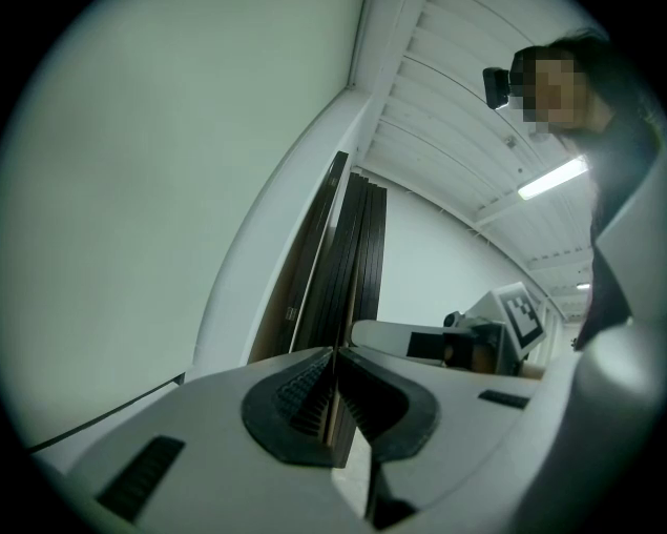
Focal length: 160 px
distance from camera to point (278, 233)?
about 0.62 meters
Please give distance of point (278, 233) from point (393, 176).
about 2.01 meters
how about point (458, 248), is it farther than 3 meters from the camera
no
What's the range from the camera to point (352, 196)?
about 0.88 meters
